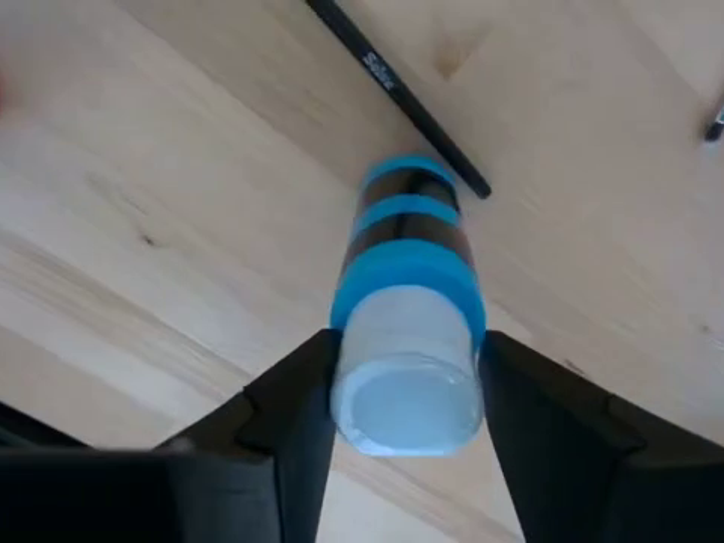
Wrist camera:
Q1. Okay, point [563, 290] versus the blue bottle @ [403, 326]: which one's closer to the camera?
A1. The blue bottle @ [403, 326].

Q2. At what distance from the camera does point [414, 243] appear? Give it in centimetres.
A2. The depth is 10.5 centimetres.

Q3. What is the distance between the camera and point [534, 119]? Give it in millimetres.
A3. Looks like 156 millimetres.

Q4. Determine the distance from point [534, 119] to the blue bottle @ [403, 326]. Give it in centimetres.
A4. 10.3 centimetres or so.

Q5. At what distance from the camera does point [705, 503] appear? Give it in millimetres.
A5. I'd say 44 millimetres.

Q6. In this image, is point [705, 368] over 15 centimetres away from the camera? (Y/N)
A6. Y

